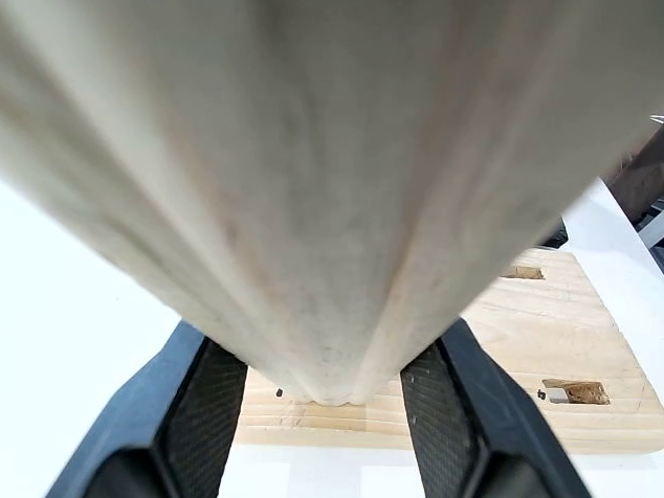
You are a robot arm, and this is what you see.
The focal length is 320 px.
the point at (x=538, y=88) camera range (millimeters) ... 48
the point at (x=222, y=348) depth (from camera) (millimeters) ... 69
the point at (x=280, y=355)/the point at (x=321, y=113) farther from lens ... point at (x=280, y=355)
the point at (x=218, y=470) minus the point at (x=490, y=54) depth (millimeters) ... 21
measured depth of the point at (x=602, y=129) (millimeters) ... 50
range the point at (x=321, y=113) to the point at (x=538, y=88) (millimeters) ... 31
